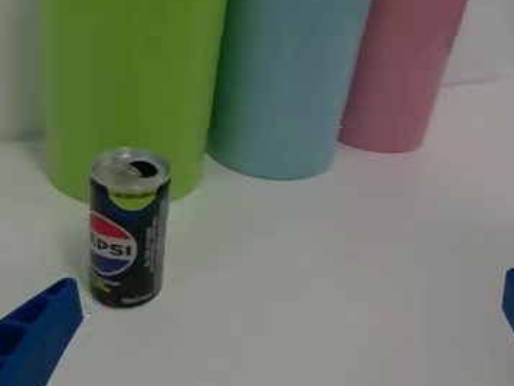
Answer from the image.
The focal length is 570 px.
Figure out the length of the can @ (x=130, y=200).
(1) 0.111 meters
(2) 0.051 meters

(1) 0.111 meters

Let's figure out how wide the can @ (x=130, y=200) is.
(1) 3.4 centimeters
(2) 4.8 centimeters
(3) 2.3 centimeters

(2) 4.8 centimeters

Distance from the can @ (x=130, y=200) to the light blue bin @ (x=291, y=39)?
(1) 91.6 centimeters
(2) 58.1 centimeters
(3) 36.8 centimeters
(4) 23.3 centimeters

(4) 23.3 centimeters

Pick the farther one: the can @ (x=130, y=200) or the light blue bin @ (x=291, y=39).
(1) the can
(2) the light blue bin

(2) the light blue bin

